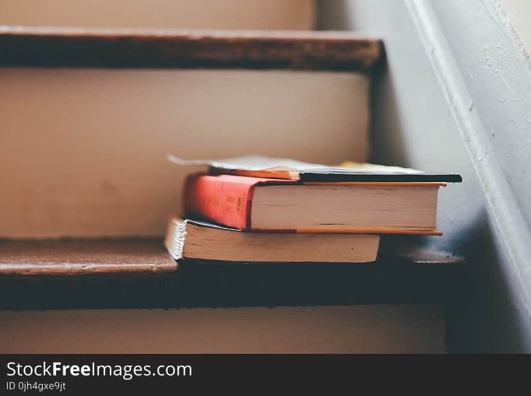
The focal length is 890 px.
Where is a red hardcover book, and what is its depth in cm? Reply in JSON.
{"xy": [312, 205], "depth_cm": 66.1}
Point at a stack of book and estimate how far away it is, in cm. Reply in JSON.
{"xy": [300, 209], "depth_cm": 66.0}
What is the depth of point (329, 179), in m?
0.650
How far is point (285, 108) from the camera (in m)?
0.897
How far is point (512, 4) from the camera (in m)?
0.657
